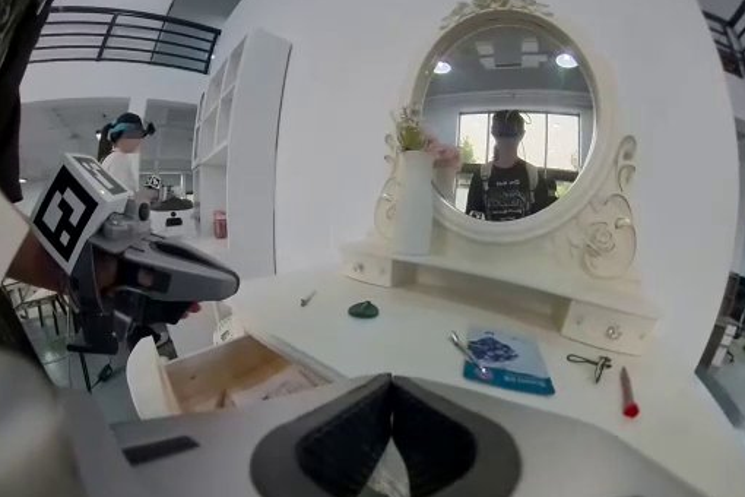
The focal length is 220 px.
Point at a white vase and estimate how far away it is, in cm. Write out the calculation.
Pixel: (415, 192)
Edges: (411, 253), (418, 151)
Apparent size = sqrt((418 - 411)^2 + (253 - 151)^2) = 102 px
True size: about 23.0 cm
Distance = focal length * true size / apparent size = 220 * 23.0 / 102 = 49.6 cm
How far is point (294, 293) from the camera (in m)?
0.456
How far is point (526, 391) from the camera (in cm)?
21.4
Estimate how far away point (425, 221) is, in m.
0.488
